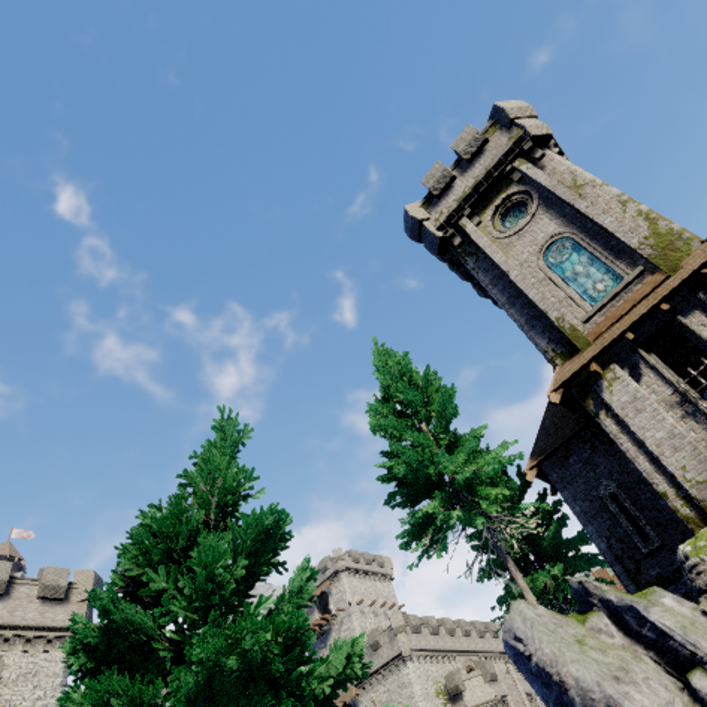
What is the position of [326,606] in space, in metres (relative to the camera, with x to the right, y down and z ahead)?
(-3.52, 35.55, 65.26)

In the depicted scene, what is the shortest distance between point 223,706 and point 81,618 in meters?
2.32

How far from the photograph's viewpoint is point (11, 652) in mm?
25803

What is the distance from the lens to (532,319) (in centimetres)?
1781

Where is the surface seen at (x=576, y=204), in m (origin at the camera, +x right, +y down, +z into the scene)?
(8.40, -5.54, 17.71)

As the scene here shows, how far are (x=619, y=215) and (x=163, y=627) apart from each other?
18.2m

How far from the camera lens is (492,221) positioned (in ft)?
71.6

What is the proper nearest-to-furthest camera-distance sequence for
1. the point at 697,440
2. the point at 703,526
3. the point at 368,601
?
1. the point at 703,526
2. the point at 697,440
3. the point at 368,601

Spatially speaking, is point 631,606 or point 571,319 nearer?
point 631,606

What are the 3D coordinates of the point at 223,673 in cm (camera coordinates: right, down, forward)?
(-134, 336, 491)

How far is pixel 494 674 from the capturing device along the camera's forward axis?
146ft

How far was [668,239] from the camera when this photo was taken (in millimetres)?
15039

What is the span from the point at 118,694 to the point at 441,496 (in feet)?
38.7

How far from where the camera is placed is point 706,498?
10995 millimetres

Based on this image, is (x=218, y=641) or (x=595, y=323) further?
(x=595, y=323)

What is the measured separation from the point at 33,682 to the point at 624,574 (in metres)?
29.6

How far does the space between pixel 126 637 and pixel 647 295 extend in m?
15.8

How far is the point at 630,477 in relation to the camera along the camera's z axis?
15.4 m

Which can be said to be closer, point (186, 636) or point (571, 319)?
point (186, 636)

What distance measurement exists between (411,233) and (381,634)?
42.3 meters

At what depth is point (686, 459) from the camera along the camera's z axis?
11.7 metres

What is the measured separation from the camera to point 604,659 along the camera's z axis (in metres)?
9.34

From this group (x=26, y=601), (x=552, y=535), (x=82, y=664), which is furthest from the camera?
(x=26, y=601)
